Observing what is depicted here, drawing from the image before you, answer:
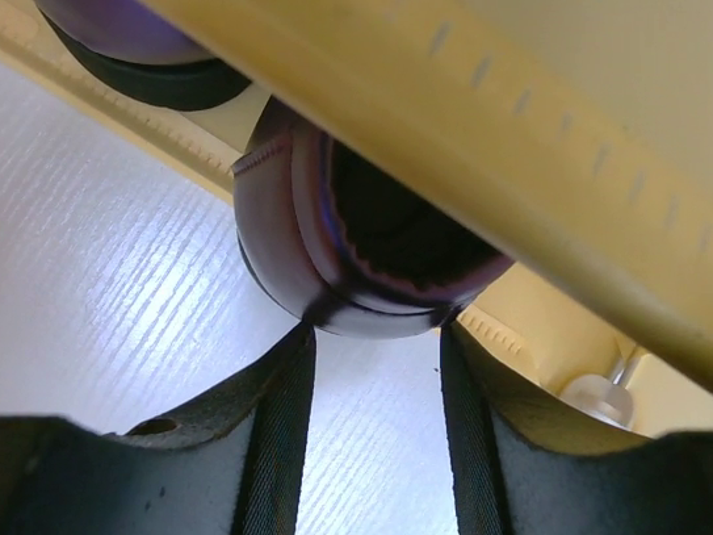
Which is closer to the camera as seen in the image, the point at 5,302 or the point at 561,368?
the point at 5,302

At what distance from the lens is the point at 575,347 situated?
0.213m

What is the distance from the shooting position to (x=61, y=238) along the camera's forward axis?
180mm

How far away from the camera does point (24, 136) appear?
0.582 feet

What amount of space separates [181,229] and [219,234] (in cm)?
1.3

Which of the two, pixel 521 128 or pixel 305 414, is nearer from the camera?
pixel 521 128

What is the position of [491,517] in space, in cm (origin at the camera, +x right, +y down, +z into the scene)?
(2.0, 3.7, 7.6)

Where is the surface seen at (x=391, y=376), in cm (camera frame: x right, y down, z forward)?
(1.4, 4.3, 20.2)

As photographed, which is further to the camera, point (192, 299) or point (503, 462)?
point (192, 299)

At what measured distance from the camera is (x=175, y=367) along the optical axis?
7.40 inches

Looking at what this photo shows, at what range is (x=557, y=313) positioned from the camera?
211 mm

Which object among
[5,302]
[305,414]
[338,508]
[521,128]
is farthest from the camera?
[338,508]

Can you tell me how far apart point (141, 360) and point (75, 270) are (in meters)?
0.039

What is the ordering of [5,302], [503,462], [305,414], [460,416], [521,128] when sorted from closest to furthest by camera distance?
[521,128] < [503,462] < [460,416] < [305,414] < [5,302]

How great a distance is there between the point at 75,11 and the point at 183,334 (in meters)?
0.107

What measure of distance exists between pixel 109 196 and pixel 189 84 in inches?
2.06

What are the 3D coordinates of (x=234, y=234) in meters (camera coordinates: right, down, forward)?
(-0.044, -0.012, 0.190)

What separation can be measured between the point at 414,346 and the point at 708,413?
123 millimetres

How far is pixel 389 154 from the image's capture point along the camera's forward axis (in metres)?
0.037

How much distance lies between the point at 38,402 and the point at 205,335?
6.0 centimetres

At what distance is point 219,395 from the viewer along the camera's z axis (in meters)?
0.093

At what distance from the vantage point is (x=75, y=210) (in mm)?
181

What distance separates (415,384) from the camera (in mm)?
203
